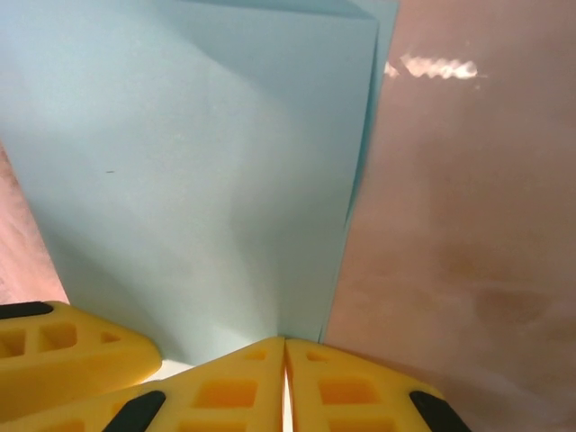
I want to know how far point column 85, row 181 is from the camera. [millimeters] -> 99 mm
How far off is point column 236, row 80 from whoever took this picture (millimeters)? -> 66 mm
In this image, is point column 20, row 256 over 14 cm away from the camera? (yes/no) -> yes
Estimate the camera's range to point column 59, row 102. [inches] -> 3.6 in
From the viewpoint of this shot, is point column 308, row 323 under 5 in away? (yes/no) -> yes
